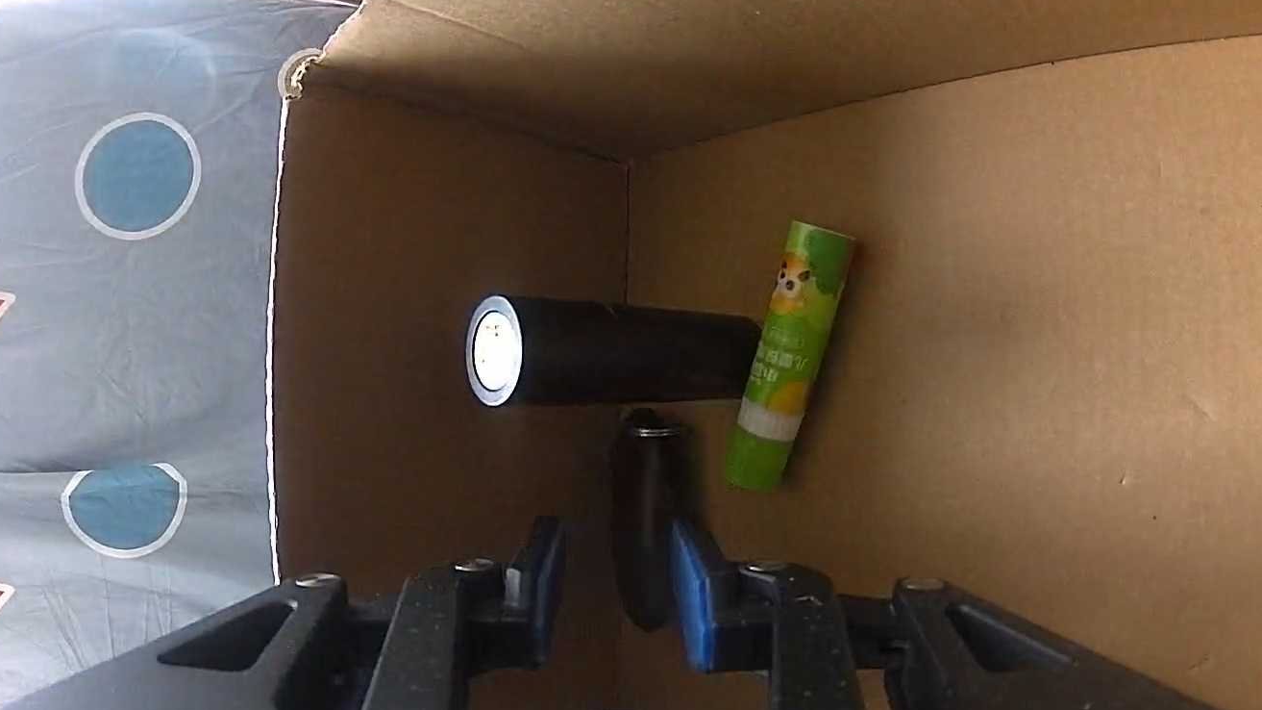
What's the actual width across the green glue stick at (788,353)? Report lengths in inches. ~0.7in
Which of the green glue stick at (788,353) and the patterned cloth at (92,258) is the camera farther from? the patterned cloth
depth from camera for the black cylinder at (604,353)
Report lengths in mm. ~152mm
